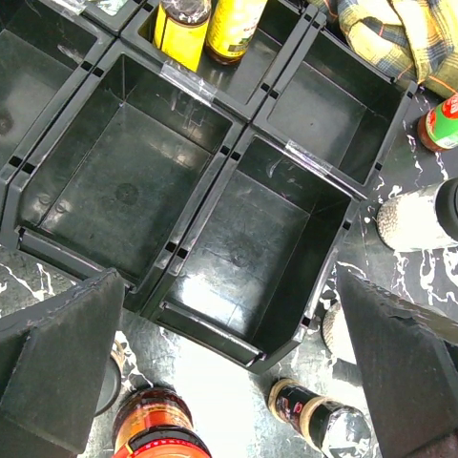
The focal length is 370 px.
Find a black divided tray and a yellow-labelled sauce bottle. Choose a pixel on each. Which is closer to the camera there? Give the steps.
Black divided tray: at (239, 290), depth ≈ 36.2 cm
Yellow-labelled sauce bottle: at (181, 26), depth ≈ 27.0 cm
Comparison: 27.0 < 36.2
Answer: yellow-labelled sauce bottle
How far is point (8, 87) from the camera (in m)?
0.331
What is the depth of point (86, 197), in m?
0.335
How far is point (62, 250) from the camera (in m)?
0.285
